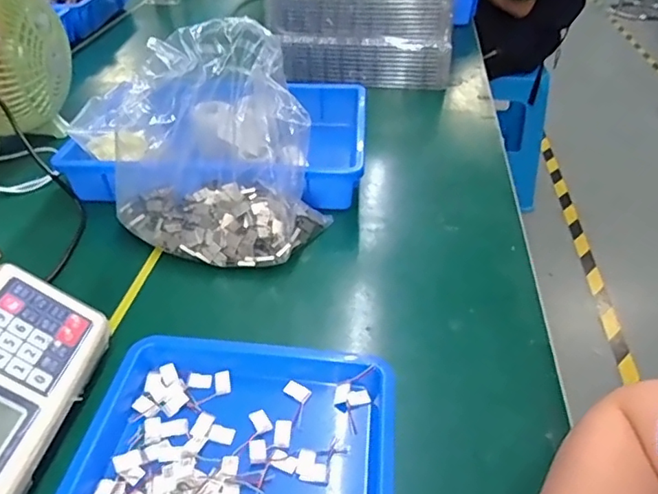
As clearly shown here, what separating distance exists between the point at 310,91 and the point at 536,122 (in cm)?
138.2

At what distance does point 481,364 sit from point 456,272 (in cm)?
12.2

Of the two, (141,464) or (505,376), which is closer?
(141,464)

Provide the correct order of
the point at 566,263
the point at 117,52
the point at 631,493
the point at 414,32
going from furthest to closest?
the point at 566,263 → the point at 117,52 → the point at 414,32 → the point at 631,493

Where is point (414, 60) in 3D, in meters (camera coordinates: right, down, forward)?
(0.143, -0.311, 0.903)

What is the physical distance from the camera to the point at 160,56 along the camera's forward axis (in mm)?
445

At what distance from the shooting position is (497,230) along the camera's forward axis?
0.62 meters

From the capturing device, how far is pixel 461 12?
1157mm

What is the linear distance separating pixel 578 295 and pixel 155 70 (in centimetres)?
148.4

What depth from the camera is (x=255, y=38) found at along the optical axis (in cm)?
46.6

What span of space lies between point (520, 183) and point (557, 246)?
29.6 cm

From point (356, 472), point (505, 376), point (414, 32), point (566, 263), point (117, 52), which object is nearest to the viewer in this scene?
point (356, 472)

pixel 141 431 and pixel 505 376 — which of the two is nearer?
pixel 141 431

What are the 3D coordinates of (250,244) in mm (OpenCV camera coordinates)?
(-81, -3, 556)

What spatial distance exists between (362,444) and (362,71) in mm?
686

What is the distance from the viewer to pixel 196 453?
39.1cm

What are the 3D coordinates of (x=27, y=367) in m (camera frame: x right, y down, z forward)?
(-0.225, 0.090, 0.398)

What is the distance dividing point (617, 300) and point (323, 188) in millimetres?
1976

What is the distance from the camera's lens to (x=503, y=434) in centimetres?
41.6

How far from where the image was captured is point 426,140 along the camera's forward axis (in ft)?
3.18

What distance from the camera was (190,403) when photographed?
0.43 meters

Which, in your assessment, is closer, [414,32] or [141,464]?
[141,464]

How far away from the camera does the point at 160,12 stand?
4.494 ft
